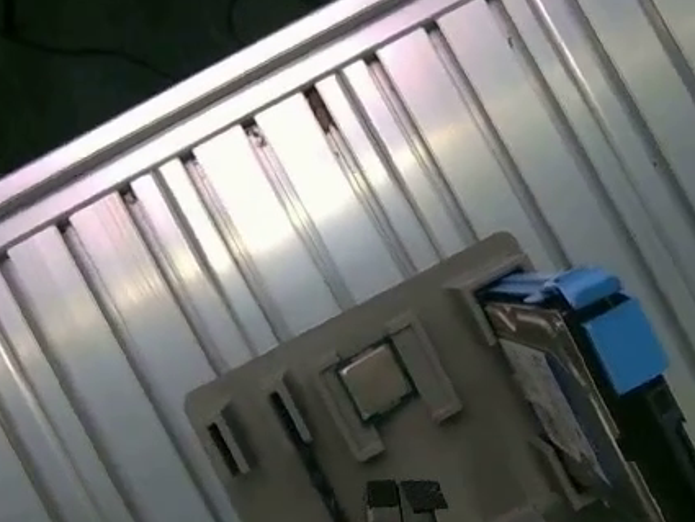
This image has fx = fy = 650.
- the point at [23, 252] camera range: 37 centimeters
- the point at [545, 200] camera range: 37 centimeters
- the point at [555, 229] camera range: 37 centimeters
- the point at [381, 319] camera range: 36 centimeters
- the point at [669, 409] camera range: 21 centimeters
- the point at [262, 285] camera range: 37 centimeters
